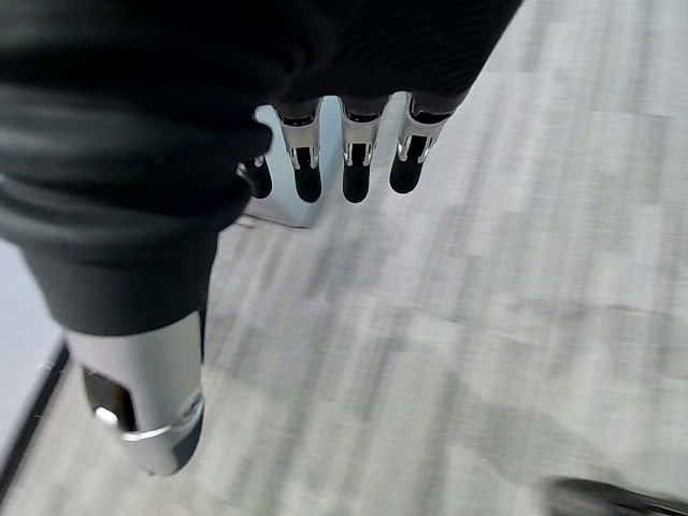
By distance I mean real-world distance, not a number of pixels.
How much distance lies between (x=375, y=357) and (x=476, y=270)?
230mm

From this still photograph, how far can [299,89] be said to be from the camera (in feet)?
0.270

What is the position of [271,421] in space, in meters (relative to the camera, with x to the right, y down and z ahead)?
(-0.105, 0.276, 0.634)

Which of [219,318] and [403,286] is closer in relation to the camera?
[403,286]

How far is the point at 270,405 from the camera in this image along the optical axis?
2.111 ft

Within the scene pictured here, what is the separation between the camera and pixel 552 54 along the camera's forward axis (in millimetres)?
656

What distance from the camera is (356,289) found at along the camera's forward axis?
650mm

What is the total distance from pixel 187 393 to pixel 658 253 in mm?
677

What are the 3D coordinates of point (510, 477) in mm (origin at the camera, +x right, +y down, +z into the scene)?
(260, 291, 486)

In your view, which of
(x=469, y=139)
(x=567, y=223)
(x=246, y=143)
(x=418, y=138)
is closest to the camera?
(x=246, y=143)

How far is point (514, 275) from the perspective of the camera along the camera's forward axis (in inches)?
22.01

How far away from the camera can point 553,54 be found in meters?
0.655

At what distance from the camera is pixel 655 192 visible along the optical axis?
0.527 meters

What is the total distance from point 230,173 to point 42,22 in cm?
3.2

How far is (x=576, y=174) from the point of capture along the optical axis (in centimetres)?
57.5

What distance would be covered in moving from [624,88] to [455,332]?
52.6 centimetres

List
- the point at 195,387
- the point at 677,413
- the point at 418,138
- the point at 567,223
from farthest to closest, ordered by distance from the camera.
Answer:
1. the point at 567,223
2. the point at 677,413
3. the point at 418,138
4. the point at 195,387

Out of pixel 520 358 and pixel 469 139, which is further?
pixel 469 139

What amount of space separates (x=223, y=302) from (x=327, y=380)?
11.68 inches

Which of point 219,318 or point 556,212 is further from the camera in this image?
point 219,318

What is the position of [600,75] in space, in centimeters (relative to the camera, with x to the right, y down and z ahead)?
(49.6, -36.1, 61.4)

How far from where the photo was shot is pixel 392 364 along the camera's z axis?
584 mm

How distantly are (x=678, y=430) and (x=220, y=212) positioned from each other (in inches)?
25.58
